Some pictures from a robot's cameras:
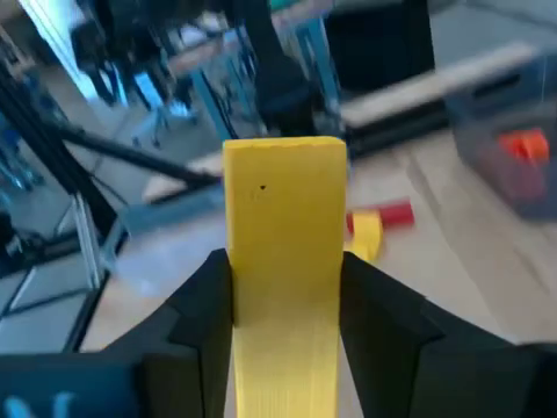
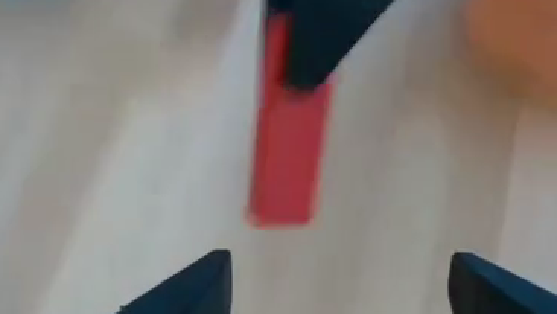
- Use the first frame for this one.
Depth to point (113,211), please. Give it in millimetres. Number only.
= 613
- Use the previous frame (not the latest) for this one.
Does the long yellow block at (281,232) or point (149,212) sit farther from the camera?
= point (149,212)
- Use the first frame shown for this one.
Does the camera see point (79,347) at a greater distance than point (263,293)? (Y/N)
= Y
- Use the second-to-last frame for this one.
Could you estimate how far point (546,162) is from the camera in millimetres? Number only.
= 337
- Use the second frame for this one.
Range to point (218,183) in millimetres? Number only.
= 357
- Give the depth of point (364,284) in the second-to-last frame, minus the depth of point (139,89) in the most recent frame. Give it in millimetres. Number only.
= -295
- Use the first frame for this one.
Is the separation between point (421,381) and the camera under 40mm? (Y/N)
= N
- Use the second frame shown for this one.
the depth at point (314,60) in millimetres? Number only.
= 186
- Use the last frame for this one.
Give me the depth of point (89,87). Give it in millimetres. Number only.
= 380
